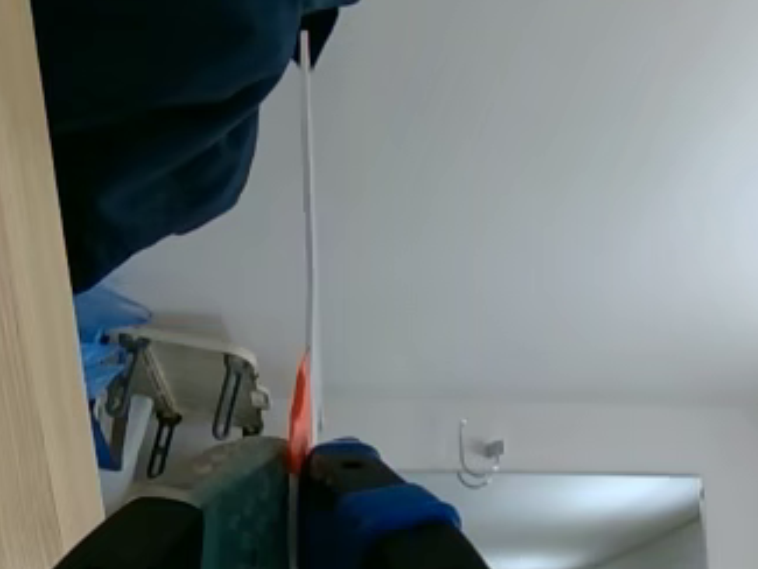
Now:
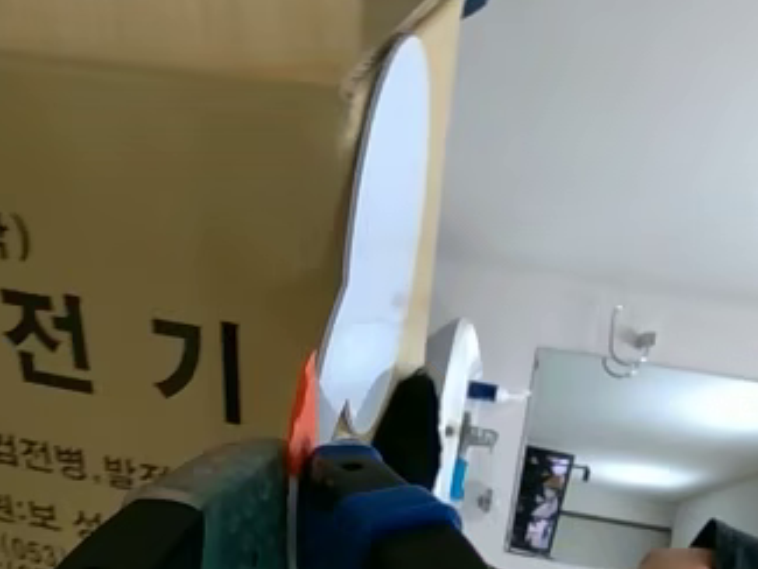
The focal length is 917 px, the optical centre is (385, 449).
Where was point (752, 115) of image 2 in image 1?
[551, 234]
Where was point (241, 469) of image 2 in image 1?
on the gripper
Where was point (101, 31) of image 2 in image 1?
out of view
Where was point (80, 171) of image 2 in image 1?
out of view
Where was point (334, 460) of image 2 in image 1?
on the gripper
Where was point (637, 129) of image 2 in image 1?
[448, 257]
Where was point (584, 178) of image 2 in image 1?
[407, 305]
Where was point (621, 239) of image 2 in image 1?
[455, 355]
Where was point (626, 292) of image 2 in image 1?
[469, 403]
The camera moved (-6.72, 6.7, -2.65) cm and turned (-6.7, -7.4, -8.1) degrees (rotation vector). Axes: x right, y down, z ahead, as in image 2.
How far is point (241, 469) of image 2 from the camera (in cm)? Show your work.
Same point in image 1: it moves with the camera, so can't triangulate
Estimated depth ≈ 11.2 cm
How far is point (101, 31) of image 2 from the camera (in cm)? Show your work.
Same point in image 1: out of view, so can't triangulate
Estimated depth ≈ 14.6 cm
